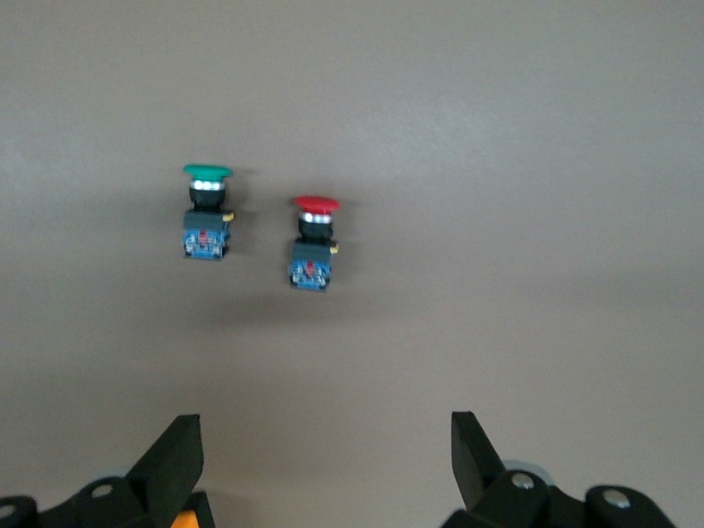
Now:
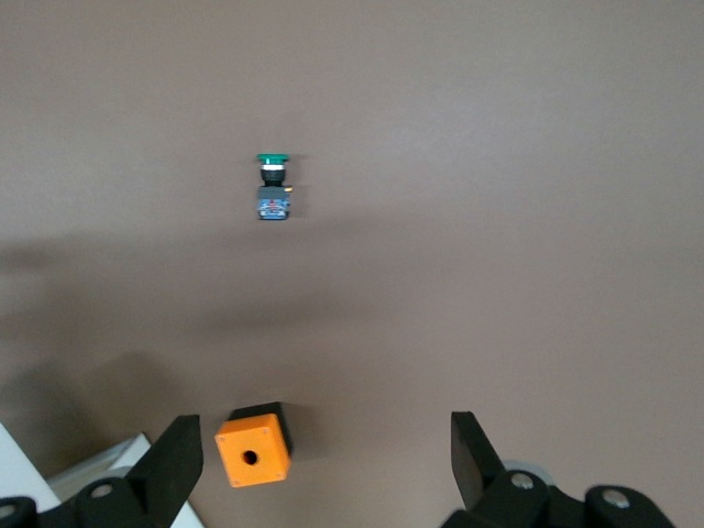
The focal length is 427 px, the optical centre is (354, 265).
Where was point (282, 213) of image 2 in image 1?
[216, 251]
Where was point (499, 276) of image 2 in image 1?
[504, 346]
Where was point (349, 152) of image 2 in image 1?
[316, 170]
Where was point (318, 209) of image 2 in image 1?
[269, 245]
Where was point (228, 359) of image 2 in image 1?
[137, 434]
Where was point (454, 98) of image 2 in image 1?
[466, 109]
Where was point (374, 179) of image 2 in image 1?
[349, 211]
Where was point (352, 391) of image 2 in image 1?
[303, 480]
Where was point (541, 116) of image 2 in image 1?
[577, 143]
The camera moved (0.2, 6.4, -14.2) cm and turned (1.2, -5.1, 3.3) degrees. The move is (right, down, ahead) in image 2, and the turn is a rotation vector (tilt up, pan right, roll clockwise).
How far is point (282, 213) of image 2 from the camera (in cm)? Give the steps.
Same point in image 1: (216, 251)
Lens distortion: small
Corrected for the turn = (216, 251) rotated by (-1.2, 5.1, -3.3) degrees = (257, 267)
Shift in y = 267 - 213 = 54 px
Pixels from centre = 267 - 265 = 2 px
Depth = (focal length * move down - pixels from centre * move ahead) / shift = (427 * 6.4 - 2 * (-14.2)) / 54 = (2732.8 - (-28.4)) / 54 = 2761.2 / 54 = 51.1 cm
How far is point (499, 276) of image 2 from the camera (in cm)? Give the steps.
Same point in image 1: (504, 346)
Lens distortion: small
Corrected for the turn = (504, 346) rotated by (-1.2, 5.1, -3.3) degrees = (554, 348)
Shift in y = 348 - 276 = 72 px
Pixels from centre = 348 - 265 = 83 px
Depth = (focal length * move down - pixels from centre * move ahead) / shift = (427 * 6.4 - 83 * (-14.2)) / 72 = (2732.8 - (-1178.6)) / 72 = 3911.4 / 72 = 54.3 cm
